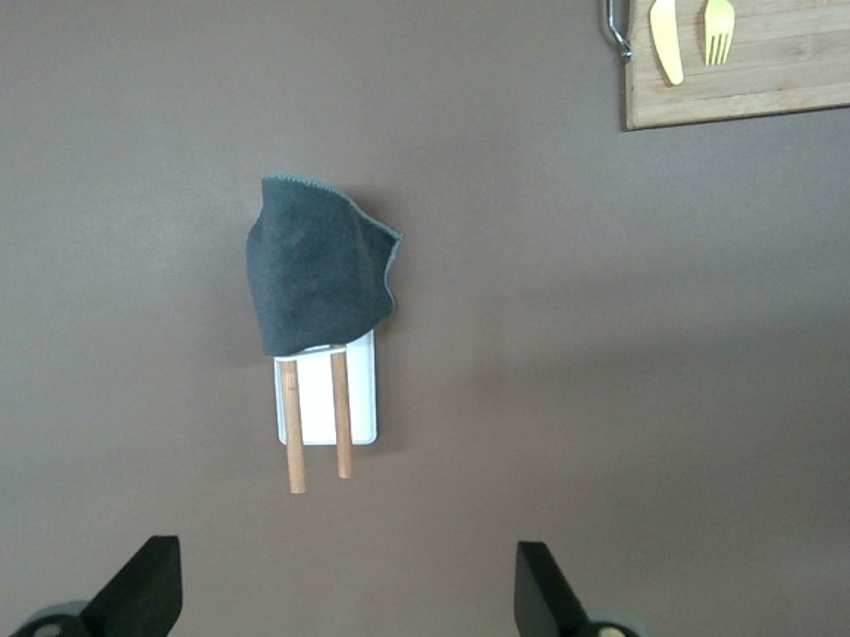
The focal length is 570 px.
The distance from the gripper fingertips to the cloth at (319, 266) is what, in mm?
Roughly 338 millimeters.
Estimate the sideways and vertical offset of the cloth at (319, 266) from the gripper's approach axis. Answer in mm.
44 millimeters to the left, then 111 millimeters up.
